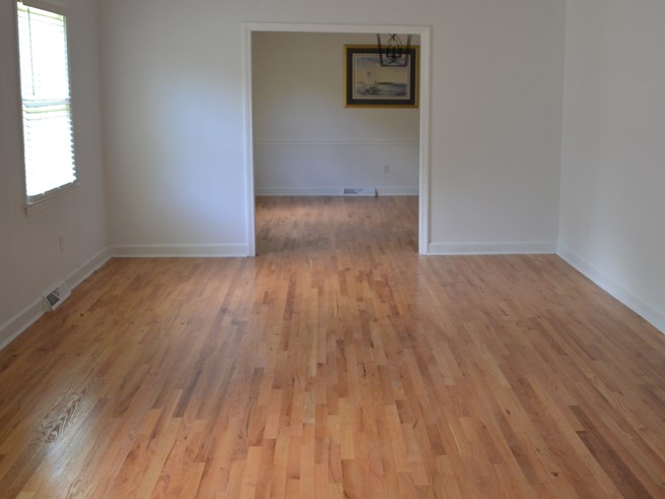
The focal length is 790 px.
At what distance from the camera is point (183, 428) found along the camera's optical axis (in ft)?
12.0

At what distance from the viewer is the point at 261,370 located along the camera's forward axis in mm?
4377

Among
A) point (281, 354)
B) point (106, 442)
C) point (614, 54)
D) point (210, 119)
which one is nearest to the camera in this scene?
point (106, 442)

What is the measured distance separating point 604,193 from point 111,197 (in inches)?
164

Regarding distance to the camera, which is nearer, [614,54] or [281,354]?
[281,354]

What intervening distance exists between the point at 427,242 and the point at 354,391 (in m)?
3.28

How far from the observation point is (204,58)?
6.77m

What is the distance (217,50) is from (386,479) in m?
4.60

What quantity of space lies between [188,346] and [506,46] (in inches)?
152

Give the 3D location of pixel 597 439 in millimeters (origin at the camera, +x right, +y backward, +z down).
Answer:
(1172, -3425, 841)

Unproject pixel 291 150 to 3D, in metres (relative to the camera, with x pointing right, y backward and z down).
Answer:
(-0.55, -10.80, -1.35)

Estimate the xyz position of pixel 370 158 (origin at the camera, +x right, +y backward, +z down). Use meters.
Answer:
(0.52, -10.83, -1.26)

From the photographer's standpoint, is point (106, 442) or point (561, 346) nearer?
point (106, 442)

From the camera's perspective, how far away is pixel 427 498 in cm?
299

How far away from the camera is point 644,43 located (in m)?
5.03

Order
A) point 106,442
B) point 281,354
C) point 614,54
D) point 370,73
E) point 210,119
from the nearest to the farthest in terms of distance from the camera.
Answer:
point 106,442 → point 281,354 → point 614,54 → point 210,119 → point 370,73

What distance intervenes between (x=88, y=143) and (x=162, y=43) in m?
1.07

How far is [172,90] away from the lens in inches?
269

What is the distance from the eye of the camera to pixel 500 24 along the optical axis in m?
6.72

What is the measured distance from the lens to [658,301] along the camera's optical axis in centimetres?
493

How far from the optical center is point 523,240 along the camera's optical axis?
7.10m

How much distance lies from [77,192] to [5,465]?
3.21 meters

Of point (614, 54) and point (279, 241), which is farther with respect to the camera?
point (279, 241)
